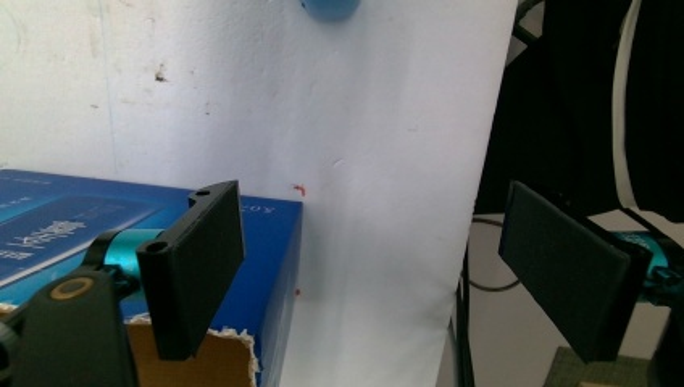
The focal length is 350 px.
Input: Camera-to-point at column 602, row 186 range?
Output: 38.0 cm
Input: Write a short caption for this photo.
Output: A robot gripper's two dark jaws are open above a white surface beside a torn cardboard box.
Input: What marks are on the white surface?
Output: It has a few small dark specks and tiny red marks.
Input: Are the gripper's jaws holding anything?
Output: No, nothing.
Input: I'd like to know the distance between the point at column 189, row 170 and the box at column 71, row 224.
Output: 9.8 cm
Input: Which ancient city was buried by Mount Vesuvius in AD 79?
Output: Pompeii was buried by the eruption of Mount Vesuvius in AD 79.
Input: Answer this for the image: the point at column 549, row 18 closer to the camera than the point at column 467, row 44?
Output: no
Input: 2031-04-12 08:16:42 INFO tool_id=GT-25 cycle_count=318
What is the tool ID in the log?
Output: GT-25
Input: Range to the box at column 71, row 224?
Output: 19.8 cm
